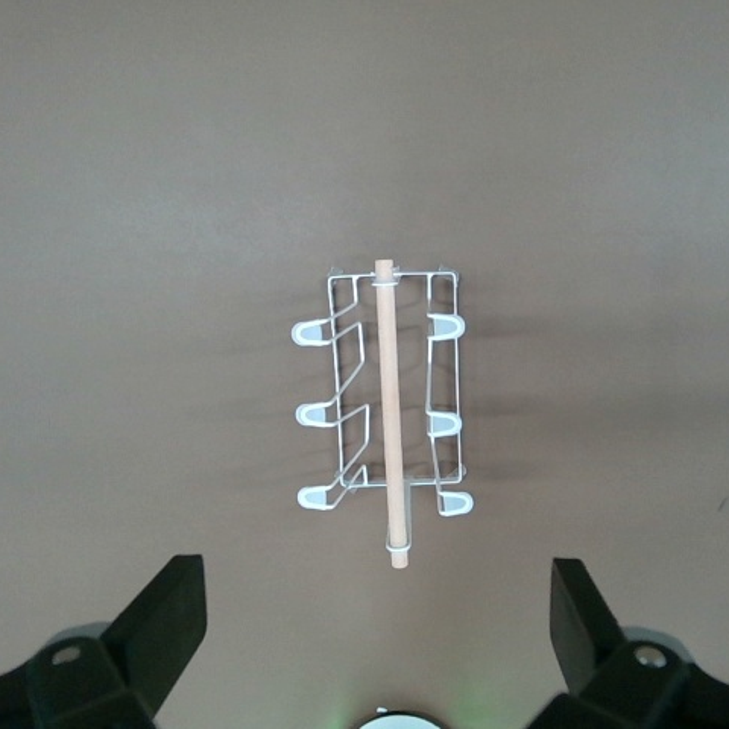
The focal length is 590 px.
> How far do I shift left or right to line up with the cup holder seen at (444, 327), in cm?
3.6 cm to the right
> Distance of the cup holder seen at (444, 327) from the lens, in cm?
~52.6 cm
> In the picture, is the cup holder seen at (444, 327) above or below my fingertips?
above
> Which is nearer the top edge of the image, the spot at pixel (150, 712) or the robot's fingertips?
the robot's fingertips
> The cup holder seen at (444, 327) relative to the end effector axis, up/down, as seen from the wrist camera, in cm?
6.9 cm up
